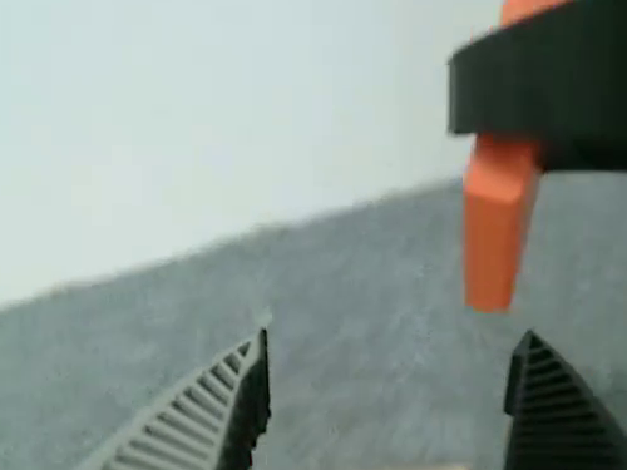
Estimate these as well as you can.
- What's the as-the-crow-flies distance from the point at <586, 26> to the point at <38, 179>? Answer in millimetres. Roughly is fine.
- Straight line: 456mm.
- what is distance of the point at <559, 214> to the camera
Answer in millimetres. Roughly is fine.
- Maybe 383mm.
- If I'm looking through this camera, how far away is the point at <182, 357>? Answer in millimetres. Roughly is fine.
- About 350mm.
